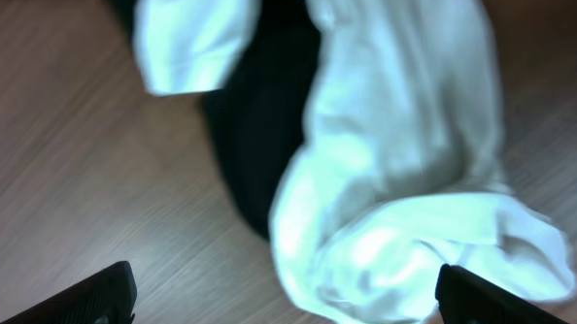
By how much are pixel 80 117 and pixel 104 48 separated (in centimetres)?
6.7

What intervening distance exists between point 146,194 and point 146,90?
90mm

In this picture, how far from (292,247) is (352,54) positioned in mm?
138

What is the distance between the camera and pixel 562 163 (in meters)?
0.208

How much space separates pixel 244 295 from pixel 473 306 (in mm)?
217

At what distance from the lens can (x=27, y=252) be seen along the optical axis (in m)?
0.308

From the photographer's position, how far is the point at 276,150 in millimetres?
240

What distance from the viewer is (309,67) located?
0.226 meters

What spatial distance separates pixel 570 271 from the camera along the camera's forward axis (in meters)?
0.209

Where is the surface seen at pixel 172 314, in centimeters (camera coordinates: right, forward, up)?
(-10.3, 27.8, -13.6)

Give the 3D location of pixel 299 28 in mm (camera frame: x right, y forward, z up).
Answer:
(8, 221, 94)

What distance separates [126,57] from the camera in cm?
27.5

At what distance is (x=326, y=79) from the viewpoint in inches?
8.49

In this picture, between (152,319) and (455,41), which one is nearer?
(455,41)

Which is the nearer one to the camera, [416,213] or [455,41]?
[416,213]

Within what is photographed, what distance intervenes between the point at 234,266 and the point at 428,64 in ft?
0.703

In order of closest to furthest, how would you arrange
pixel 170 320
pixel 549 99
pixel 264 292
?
pixel 549 99
pixel 264 292
pixel 170 320

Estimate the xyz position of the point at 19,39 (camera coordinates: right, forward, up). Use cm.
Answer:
(-25.3, 29.8, 11.6)

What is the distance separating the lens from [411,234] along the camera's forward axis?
0.194 meters

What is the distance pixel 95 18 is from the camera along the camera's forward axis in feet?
0.918

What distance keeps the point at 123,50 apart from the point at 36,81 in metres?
0.098

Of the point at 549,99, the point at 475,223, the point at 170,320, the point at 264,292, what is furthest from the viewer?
the point at 170,320
